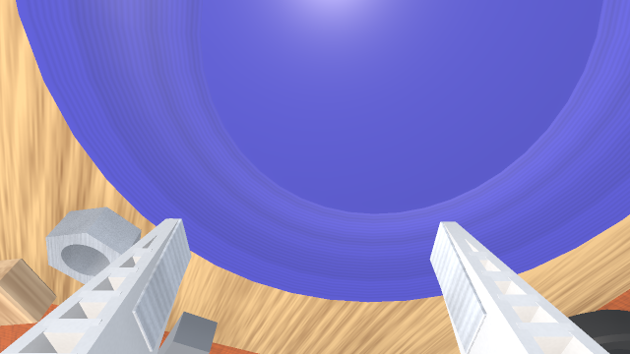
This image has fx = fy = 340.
**Question:** Align with the plate at pixel column 350, row 128: left or right?
A: right B: left
**Answer:** A

**Question:** how far is the block at pixel column 22, row 294 away from the gripper tips
A: 8 inches B: 5 inches
**Answer:** A

**Question:** Would the gripper still be short of the plate at pixel column 350, row 128 after advancing 3 inches in the direction it points?
A: No B: Yes
**Answer:** A

**Question:** Along the gripper's pointing direction, how far is the fingertip plane from point column 462, row 61?
A: 2 inches B: 3 inches
**Answer:** A

**Question:** How far does the hand need to go straight ahead to be even with point column 197, row 110?
A: 2 inches B: 1 inch
**Answer:** A

**Question:** How far is the nut at pixel column 93, row 233 from where the picture was taken?
A: 3 inches B: 7 inches
**Answer:** B

